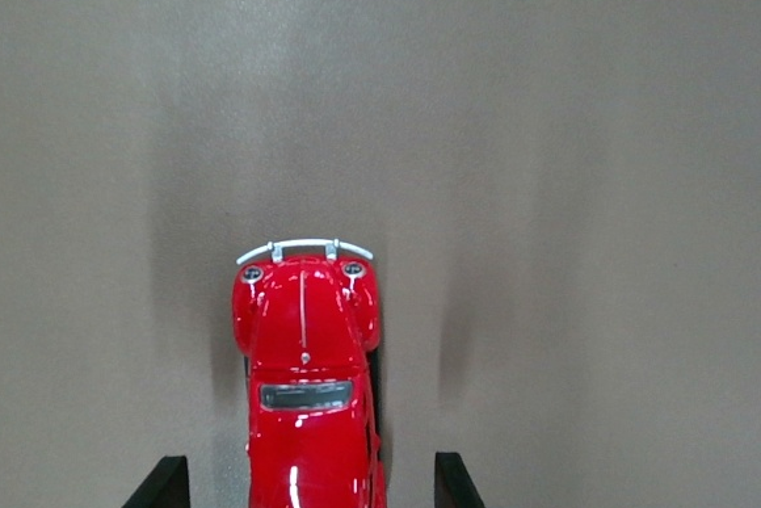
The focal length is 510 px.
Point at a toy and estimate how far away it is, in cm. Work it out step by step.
Position in the image: (308, 419)
Endpoints: (248, 411), (373, 404)
Apparent size = sqrt((373 - 248)^2 + (411 - 404)^2) = 125 px
True size: about 3.6 cm
Distance from the camera = focal length * true size / apparent size = 510 * 3.6 / 125 = 14.7 cm
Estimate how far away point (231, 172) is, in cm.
16.4
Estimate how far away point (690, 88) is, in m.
0.16
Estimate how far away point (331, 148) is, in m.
0.16
